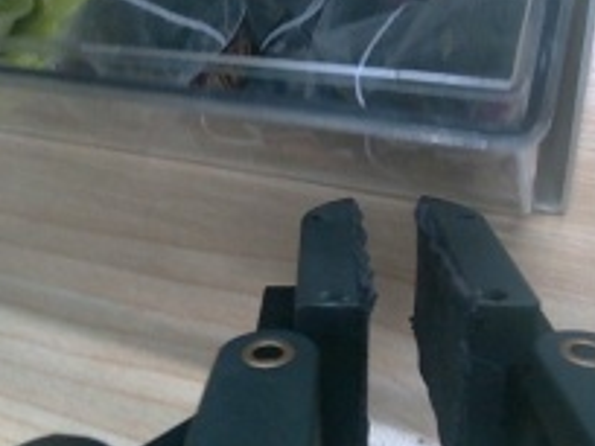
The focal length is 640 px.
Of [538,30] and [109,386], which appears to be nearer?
[538,30]

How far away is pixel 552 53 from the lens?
3.79 inches

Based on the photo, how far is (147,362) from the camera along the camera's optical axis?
17.5 cm

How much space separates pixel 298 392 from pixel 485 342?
0.081ft

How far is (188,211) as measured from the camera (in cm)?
20.3

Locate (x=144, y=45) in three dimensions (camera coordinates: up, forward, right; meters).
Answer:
(0.039, 0.140, -0.033)

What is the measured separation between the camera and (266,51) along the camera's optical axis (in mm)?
136

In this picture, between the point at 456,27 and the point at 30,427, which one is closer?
the point at 456,27

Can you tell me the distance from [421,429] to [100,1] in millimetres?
122

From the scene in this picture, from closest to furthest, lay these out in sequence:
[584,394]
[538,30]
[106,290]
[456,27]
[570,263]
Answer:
[584,394]
[538,30]
[456,27]
[570,263]
[106,290]

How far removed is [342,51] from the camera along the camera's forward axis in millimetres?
133

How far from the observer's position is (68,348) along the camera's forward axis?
0.184 meters

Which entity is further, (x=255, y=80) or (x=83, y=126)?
(x=83, y=126)

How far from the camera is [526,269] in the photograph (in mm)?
165

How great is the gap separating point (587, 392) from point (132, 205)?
172 millimetres

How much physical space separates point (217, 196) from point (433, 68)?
0.321 ft

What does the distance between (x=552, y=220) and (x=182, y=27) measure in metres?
0.109

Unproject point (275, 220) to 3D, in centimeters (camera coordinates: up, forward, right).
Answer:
(0.1, 19.3, -0.6)

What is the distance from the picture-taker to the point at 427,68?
0.125m

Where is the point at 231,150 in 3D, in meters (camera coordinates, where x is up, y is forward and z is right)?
(0.022, 0.195, -0.020)

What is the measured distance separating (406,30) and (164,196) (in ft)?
0.354

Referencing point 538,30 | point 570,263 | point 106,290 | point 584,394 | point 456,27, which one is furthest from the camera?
point 106,290

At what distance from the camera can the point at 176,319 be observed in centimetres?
18.1
